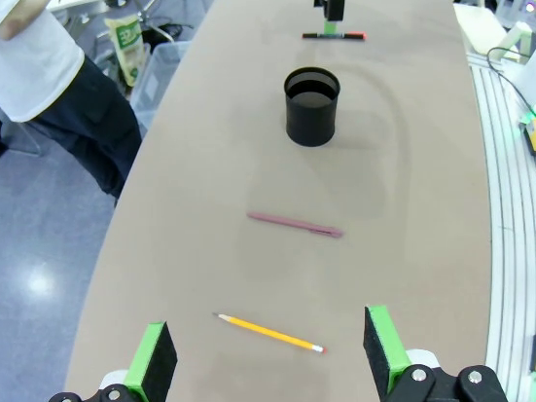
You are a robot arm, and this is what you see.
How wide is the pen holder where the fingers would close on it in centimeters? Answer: 7.1 cm.
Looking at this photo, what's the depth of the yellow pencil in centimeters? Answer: 46.8 cm.
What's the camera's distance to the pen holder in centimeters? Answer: 52.1 cm.
